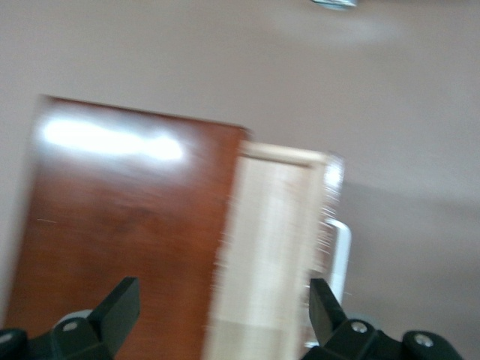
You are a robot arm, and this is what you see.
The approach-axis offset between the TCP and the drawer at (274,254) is 237 mm.
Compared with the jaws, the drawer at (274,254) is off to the right.
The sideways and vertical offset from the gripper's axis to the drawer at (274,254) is 54 mm right and 58 mm down.
